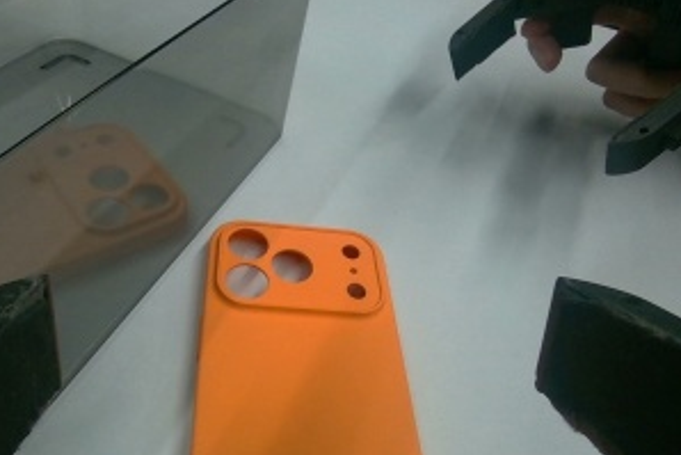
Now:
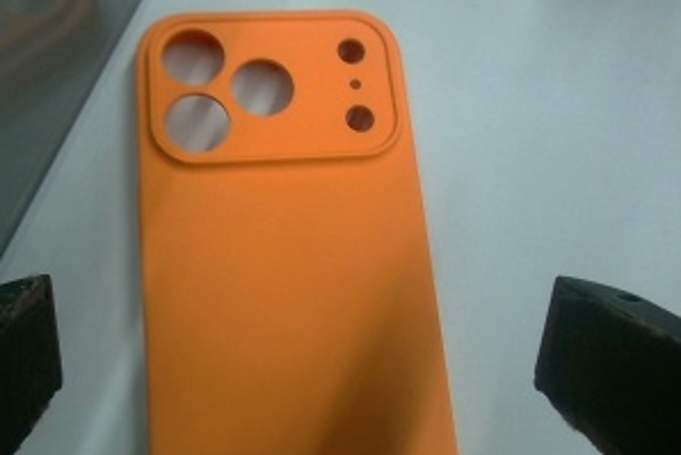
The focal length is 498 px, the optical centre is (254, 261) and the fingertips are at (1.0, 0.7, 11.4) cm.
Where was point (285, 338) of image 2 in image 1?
[300, 426]
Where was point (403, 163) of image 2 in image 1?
[386, 320]
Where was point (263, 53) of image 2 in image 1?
[294, 247]
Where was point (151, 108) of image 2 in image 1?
[218, 269]
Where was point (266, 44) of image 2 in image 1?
[296, 242]
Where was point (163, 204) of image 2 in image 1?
[219, 328]
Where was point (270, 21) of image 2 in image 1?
[299, 230]
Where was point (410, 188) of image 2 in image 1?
[391, 335]
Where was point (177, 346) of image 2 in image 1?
[218, 424]
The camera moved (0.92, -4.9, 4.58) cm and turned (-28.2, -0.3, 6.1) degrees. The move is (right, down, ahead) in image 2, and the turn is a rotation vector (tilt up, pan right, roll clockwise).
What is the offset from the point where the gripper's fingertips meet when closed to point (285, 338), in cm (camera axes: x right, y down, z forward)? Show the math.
Match in image 1: (300, 426)
Lens distortion: small
Corrected for the turn = (300, 426) rotated by (28.2, 0.3, -6.1) degrees = (305, 169)
Disparity in y = 169 - 338 = -169 px
Pixels from centre = 169 - 261 = -92 px
Depth = (focal length × move down - pixels from centre × move ahead) / disparity = (498 × (-4.9) - (-92) × 4.58) / (-169) = (-2440.2 - (-421.36)) / (-169) = -2018.84 / (-169) = 11.9 cm
Right of the camera = (x - centre x) × depth / focal length = (285 - 254) × 11.9 / 498 = 0.7 cm
Down from the camera = (y - centre y) × depth / focal length = (338 - 261) × 11.9 / 498 = 1.8 cm
Offset = (right, down, depth) - fingertips = (0.7, 1.8, 11.9) - (1.0, 0.7, 11.4) = (-0.3, 1.1, 0.5) cm
Would closing now pinch that exact spot? maybe
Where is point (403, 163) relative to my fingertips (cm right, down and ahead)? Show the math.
Match in image 1: (386, 320)
Lens distortion: small
Corrected for the turn = (386, 320) rotated by (28.2, 0.3, -6.1) degrees = (391, 49)
Disparity in y = 49 - 163 = -114 px
Pixels from centre = 49 - 261 = -212 px
Depth = (focal length × move down - pixels from centre × move ahead) / disparity = (498 × (-4.9) - (-212) × 4.58) / (-114) = (-2440.2 - (-970.96)) / (-114) = -1469.24 / (-114) = 12.9 cm
Right of the camera = (x - centre x) × depth / focal length = (403 - 254) × 12.9 / 498 = 3.9 cm
Down from the camera = (y - centre y) × depth / focal length = (163 - 261) × 12.9 / 498 = -2.5 cm
Offset = (right, down, depth) - fingertips = (3.9, -2.5, 12.9) - (1.0, 0.7, 11.4) = (2.9, -3.2, 1.5) cm
Would closing now pinch that exact spot? no
